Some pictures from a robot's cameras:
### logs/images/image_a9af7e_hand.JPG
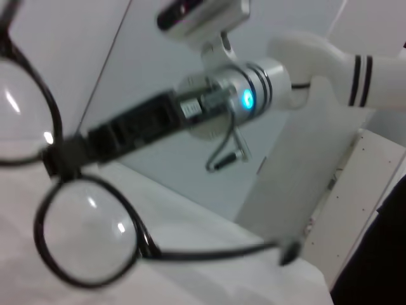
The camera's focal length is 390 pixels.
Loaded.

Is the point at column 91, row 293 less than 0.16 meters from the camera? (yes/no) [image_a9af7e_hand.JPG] no
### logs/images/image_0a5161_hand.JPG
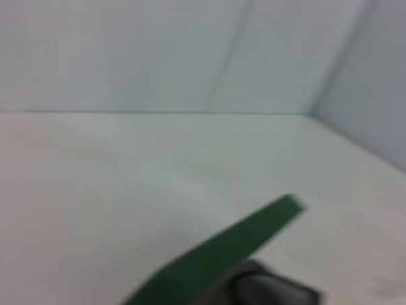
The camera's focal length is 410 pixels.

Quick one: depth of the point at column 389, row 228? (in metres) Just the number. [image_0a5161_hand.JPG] 0.527
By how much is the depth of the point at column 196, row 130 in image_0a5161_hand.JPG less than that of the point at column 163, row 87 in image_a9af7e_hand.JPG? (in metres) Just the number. 0.262
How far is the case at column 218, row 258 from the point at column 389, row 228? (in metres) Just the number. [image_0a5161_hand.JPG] 0.405
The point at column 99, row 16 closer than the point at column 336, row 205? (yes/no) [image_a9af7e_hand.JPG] yes
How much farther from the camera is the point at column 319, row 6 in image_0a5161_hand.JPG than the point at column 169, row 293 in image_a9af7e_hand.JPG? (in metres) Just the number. 0.251
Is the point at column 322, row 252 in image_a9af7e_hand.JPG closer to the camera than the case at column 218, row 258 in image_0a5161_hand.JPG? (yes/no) no
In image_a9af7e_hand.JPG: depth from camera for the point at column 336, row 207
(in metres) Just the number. 1.815
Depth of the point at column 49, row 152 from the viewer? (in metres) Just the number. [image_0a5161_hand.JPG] 0.358
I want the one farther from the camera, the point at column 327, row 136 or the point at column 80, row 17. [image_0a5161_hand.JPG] point at column 327, row 136
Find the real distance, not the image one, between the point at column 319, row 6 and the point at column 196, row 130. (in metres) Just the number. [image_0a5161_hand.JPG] 0.314
